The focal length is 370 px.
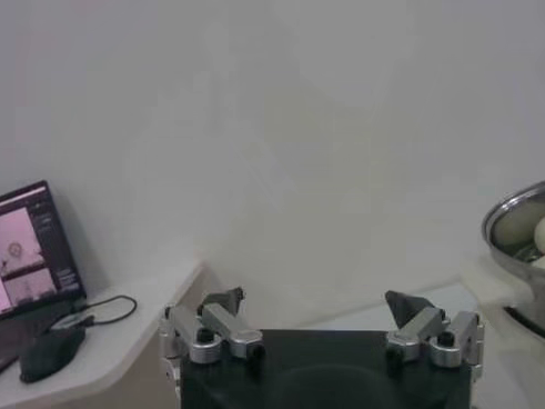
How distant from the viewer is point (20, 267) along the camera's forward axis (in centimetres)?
79.5

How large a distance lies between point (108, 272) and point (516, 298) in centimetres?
76.5

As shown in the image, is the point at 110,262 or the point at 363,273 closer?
the point at 363,273

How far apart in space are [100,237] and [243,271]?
31.2cm

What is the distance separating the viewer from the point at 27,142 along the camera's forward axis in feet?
2.542

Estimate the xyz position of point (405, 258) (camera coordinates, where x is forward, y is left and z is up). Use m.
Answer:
(0.714, -0.268, -0.108)

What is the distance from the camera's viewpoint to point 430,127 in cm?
65.1

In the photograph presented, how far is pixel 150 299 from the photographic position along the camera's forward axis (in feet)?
2.150

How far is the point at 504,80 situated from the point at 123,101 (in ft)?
2.311

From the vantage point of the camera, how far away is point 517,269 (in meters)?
0.325

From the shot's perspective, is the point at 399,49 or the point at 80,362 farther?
the point at 399,49

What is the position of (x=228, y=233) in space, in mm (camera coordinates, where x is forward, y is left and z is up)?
(756, 89, -60)

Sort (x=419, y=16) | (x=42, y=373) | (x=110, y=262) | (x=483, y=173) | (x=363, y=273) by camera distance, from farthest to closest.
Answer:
(x=110, y=262), (x=363, y=273), (x=483, y=173), (x=419, y=16), (x=42, y=373)

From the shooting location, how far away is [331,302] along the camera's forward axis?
0.757 meters

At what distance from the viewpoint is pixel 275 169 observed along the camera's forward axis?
0.713 metres

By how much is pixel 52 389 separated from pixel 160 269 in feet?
1.126

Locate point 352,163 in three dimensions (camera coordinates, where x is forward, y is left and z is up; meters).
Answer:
(0.689, -0.154, 0.077)

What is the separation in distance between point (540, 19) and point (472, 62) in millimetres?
117

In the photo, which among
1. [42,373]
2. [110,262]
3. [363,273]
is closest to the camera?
[42,373]

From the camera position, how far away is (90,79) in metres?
0.727

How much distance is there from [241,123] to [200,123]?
8.0 centimetres

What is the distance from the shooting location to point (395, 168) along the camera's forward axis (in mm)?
679

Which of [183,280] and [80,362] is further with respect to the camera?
[183,280]
